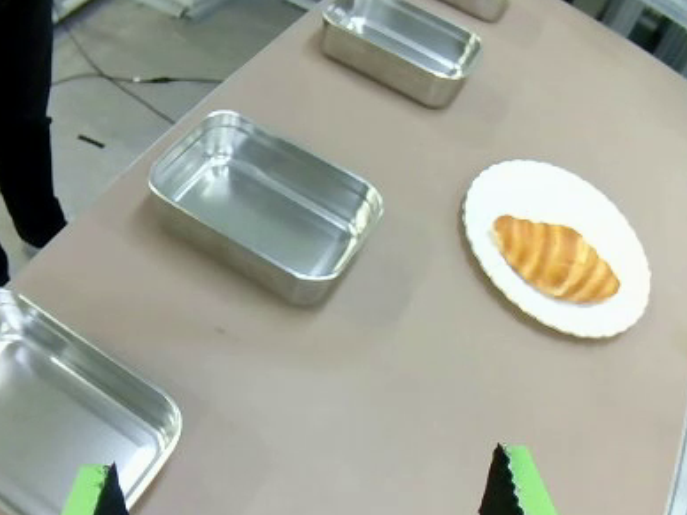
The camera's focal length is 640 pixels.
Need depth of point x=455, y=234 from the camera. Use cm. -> 63.9 centimeters
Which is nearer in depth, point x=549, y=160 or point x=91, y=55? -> Point x=549, y=160
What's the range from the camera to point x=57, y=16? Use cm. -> 203.9 centimeters
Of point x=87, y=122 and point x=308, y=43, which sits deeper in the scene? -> Point x=87, y=122
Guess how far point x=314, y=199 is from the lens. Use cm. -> 59.4 centimeters
